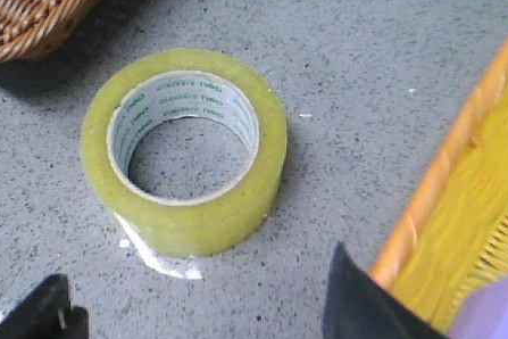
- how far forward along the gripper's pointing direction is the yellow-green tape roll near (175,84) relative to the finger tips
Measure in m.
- 0.221 m
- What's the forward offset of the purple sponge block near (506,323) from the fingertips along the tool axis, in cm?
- 8.8 cm
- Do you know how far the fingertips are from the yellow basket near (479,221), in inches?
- 9.0 in
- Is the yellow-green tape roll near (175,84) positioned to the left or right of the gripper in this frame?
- left
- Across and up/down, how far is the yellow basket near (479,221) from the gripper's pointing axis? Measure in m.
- right by 0.145 m, then down by 0.062 m
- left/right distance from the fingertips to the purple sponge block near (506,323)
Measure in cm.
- right by 12.1 cm
